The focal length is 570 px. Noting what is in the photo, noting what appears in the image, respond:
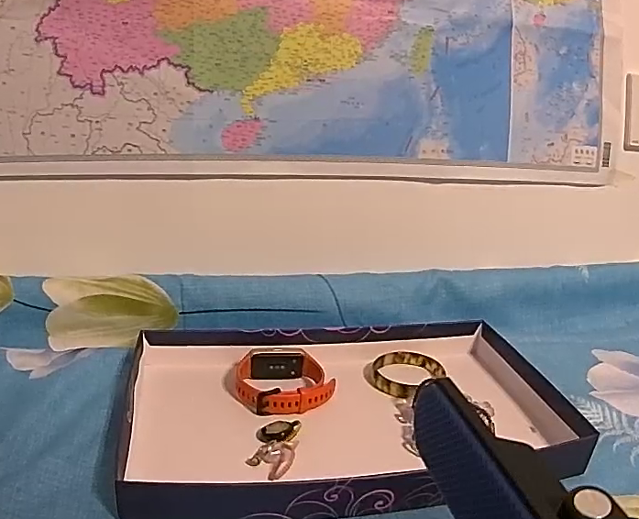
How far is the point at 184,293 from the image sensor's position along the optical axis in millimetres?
502

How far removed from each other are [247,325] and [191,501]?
0.833 feet

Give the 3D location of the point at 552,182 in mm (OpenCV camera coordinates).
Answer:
(262, -80, 586)

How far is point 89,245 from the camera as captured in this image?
1.599 feet

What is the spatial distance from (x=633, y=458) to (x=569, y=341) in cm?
19.4

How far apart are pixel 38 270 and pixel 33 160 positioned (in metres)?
0.106

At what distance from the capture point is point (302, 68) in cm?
48.7

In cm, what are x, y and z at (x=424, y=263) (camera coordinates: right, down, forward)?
(10.8, 0.5, 57.1)

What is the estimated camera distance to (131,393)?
0.352 metres

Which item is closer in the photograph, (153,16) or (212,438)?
(212,438)

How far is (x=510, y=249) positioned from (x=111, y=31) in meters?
0.457

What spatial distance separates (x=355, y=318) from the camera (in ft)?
1.754

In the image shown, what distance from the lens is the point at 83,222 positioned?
48.1cm

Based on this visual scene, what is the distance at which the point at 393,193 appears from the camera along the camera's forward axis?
0.543m

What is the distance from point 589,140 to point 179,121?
0.451 metres

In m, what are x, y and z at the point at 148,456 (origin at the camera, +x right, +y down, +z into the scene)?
(-0.101, 0.124, 0.323)

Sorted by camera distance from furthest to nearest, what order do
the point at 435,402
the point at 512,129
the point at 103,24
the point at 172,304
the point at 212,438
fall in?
the point at 512,129 → the point at 172,304 → the point at 103,24 → the point at 212,438 → the point at 435,402

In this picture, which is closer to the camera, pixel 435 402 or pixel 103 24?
pixel 435 402

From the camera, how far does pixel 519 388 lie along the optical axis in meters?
0.423

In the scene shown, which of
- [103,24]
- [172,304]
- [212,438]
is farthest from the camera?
[172,304]

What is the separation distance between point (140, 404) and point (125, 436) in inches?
3.03

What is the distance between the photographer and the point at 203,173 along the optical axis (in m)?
0.495
